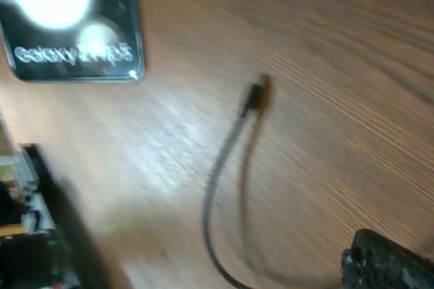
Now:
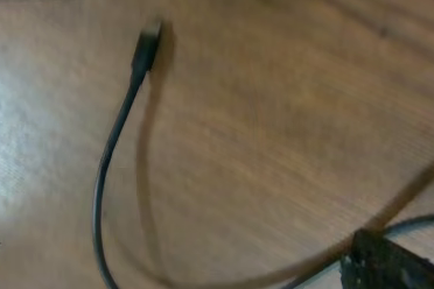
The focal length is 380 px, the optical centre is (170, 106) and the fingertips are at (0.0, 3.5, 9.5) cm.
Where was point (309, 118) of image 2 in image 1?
[360, 159]
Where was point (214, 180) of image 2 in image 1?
[288, 195]
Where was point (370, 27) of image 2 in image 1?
[416, 94]
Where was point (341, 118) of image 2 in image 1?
[384, 163]
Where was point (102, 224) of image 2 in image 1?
[214, 211]
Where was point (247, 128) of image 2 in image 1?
[314, 161]
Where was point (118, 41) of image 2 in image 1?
[240, 88]
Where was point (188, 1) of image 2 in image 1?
[284, 63]
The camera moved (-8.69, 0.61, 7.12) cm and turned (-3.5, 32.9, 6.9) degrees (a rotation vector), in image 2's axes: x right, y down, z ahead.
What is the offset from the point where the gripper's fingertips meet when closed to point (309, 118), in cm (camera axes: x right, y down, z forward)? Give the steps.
Match in image 1: (360, 159)
Lens distortion: small
Without the rotation = (360, 159) rotated by (3.5, -32.9, -6.9) degrees = (131, 123)
Disparity in x = 131 − 309 = -178 px
Pixels from centre = 131 − 170 = -39 px
Depth = (focal length × move right − pixels from centre × move ahead) ÷ disparity = (380 × (-8.69) − (-39) × 7.12) ÷ (-178) = (-3302.2 − (-277.68)) ÷ (-178) = -3024.52 ÷ (-178) = 17.0 cm
Right of the camera = (x − centre x) × depth ÷ focal length = (309 − 170) × 17.0 ÷ 380 = 6.2 cm
Down from the camera = (y − centre y) × depth ÷ focal length = (118 − 106) × 17.0 ÷ 380 = 0.5 cm
From the fingertips = (right, down, depth) − fingertips = (6.2, 0.5, 17.0) − (0.0, 3.5, 9.5) = (6.2, -3.0, 7.5) cm
If I closed now, would that point be between the fingertips? no
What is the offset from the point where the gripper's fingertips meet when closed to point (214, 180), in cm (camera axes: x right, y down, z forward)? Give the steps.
Match in image 1: (288, 195)
Lens distortion: small
Without the rotation = (288, 195) rotated by (3.5, -32.9, -6.9) degrees = (72, 168)
Disparity in x = 72 − 214 = -142 px
Pixels from centre = 72 − 170 = -98 px
Depth = (focal length × move right − pixels from centre × move ahead) ÷ disparity = (380 × (-8.69) − (-98) × 7.12) ÷ (-142) = (-3302.2 − (-697.76)) ÷ (-142) = -2604.44 ÷ (-142) = 18.3 cm
Right of the camera = (x − centre x) × depth ÷ focal length = (214 − 170) × 18.3 ÷ 380 = 2.1 cm
Down from the camera = (y − centre y) × depth ÷ focal length = (180 − 106) × 18.3 ÷ 380 = 3.6 cm
From the fingertips = (right, down, depth) − fingertips = (2.1, 3.6, 18.3) − (0.0, 3.5, 9.5) = (2.1, 0.1, 8.8) cm
If I closed now, would that point be between the fingertips? no
